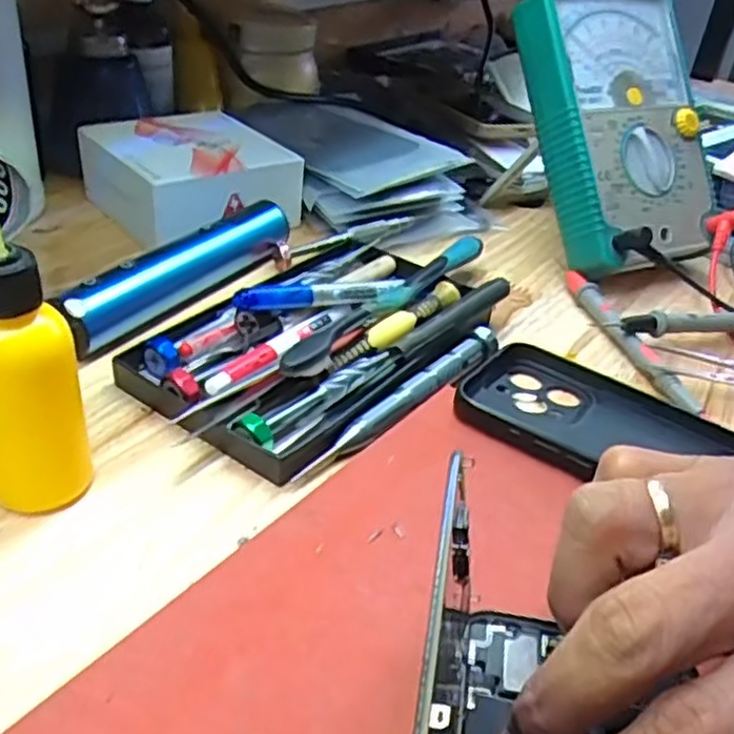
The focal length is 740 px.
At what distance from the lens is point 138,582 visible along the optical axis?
0.245 m

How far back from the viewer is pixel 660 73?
1.535ft

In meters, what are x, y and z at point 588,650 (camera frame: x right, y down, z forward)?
(0.049, 0.062, 0.164)

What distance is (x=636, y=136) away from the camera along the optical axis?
1.458 feet

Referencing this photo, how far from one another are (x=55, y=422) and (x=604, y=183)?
12.83 inches

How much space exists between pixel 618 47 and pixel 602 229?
0.122m

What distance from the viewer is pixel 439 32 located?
964 millimetres

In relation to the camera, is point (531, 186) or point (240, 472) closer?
point (240, 472)

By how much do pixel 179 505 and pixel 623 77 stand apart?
0.362 m

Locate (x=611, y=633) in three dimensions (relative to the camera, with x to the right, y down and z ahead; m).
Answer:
(0.053, 0.058, 0.161)

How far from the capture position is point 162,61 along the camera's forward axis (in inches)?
21.15

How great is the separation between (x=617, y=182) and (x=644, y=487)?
295 mm

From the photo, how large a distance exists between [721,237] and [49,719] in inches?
16.73

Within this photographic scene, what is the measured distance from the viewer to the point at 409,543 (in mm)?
258

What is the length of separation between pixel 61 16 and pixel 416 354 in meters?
0.343

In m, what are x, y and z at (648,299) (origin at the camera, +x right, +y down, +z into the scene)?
(0.171, -0.041, 0.451)

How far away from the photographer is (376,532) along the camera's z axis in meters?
0.259

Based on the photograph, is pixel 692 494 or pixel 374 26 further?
pixel 374 26

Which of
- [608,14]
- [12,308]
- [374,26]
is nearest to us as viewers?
[12,308]

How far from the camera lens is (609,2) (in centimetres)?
44.9

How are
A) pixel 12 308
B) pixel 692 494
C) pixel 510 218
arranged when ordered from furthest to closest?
pixel 510 218
pixel 12 308
pixel 692 494

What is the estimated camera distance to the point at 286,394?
0.316m

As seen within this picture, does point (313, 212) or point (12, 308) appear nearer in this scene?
point (12, 308)
